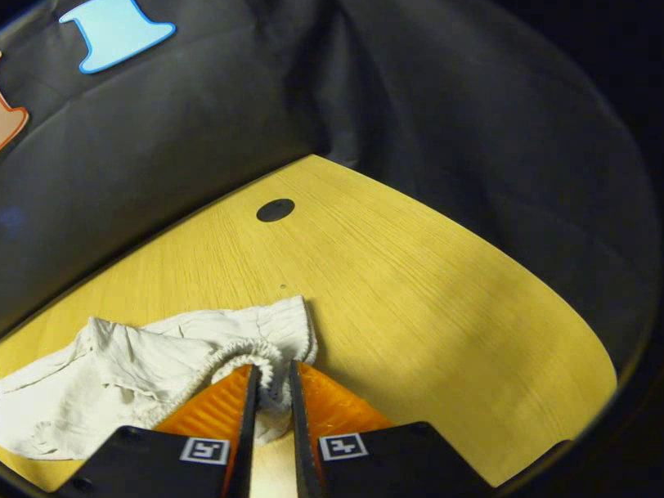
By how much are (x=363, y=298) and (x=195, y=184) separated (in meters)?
0.339

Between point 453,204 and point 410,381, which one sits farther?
point 453,204

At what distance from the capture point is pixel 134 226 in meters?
0.348

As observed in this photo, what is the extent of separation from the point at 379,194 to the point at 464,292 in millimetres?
183

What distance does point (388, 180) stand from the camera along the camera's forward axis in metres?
0.589

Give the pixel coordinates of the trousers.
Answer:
(114, 383)

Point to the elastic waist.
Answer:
[252, 354]

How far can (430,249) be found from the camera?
0.242 metres

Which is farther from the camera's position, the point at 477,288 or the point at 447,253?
the point at 447,253

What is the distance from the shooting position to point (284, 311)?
0.195m

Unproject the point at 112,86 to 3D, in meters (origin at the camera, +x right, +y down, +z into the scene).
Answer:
(-0.292, -0.285, 0.205)

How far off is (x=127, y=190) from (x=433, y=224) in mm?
431

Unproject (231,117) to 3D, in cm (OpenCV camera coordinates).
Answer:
(-14.5, -24.2, 34.7)

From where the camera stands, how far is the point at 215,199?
42.5 centimetres

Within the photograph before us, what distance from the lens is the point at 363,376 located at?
0.534 feet

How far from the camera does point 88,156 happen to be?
0.240m

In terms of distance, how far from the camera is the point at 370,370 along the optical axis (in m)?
0.166
